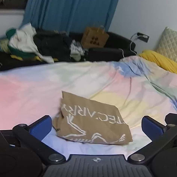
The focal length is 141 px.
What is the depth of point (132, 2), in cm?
170.2
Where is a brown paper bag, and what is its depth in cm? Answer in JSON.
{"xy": [94, 39], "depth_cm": 181.2}
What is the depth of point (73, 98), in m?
0.544
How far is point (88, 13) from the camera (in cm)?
181.6
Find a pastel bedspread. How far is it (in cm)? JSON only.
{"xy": [2, 95], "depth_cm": 48.7}
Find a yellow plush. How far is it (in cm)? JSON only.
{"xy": [176, 69], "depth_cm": 117.8}
